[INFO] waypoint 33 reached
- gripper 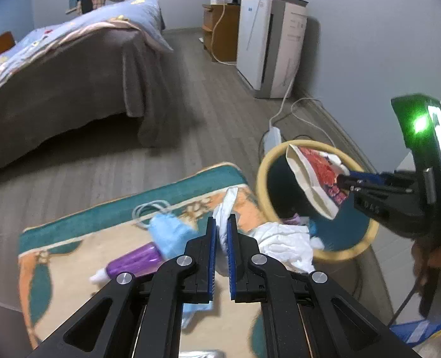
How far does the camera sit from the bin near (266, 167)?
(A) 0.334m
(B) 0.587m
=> A
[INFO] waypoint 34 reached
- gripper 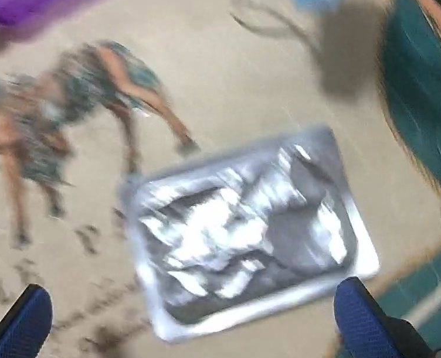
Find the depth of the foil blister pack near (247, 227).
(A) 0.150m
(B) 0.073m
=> A
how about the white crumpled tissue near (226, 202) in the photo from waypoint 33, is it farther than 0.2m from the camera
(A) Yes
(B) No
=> B
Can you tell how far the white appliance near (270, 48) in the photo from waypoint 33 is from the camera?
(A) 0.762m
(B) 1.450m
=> A
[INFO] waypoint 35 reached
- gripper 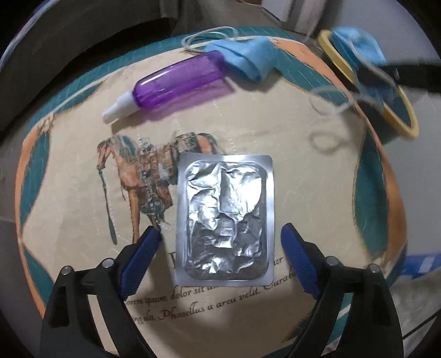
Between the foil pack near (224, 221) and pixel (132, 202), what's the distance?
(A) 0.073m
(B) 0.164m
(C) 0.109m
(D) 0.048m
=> A
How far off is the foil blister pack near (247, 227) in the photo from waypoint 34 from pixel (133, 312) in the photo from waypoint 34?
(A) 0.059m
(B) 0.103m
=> A
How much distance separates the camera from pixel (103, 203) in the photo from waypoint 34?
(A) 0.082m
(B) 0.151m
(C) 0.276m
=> B
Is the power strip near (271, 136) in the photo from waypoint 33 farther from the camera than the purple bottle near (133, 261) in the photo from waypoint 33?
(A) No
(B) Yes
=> B
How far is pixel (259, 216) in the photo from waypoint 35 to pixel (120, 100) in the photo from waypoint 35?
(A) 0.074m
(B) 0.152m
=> B
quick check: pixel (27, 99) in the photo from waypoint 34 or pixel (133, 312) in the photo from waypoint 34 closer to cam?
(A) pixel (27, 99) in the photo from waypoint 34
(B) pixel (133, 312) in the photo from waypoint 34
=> B
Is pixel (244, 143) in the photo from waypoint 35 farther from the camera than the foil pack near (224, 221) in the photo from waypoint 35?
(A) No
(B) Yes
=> B
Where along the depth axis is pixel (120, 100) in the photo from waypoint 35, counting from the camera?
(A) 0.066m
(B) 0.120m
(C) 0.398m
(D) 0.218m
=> B
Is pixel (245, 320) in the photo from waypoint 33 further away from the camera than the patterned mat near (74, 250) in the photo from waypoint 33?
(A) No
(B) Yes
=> A
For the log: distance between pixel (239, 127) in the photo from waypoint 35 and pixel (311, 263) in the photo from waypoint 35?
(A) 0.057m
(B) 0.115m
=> B
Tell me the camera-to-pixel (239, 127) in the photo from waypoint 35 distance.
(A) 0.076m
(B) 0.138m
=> B
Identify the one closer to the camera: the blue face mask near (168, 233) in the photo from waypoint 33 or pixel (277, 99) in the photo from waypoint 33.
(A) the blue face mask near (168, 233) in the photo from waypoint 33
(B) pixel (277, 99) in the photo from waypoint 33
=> A
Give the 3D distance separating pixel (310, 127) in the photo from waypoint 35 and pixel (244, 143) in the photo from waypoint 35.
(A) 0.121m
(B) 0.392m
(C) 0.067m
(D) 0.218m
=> C
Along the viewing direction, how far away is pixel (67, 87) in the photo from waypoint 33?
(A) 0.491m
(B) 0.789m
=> A
